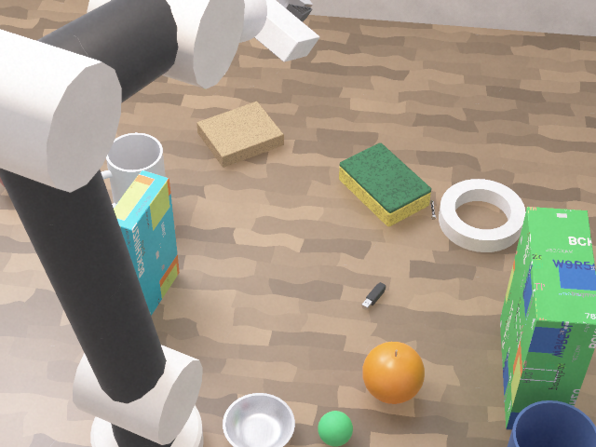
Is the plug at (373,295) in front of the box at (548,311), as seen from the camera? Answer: nope
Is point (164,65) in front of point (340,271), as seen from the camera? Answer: yep
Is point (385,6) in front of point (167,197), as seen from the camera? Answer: nope
